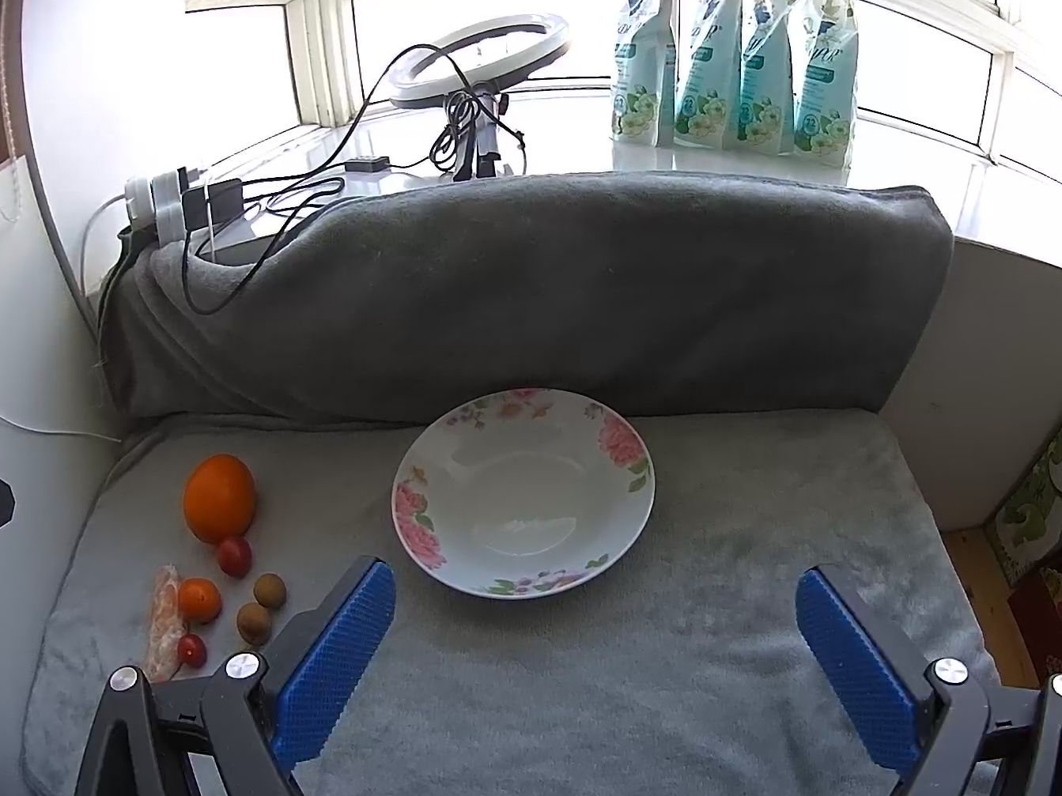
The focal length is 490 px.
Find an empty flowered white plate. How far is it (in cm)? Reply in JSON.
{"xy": [523, 433], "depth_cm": 37.5}
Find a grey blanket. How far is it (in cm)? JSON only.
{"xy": [589, 758], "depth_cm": 21.6}
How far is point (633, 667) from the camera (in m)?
0.26
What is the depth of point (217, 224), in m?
0.33
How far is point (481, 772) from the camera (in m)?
0.21
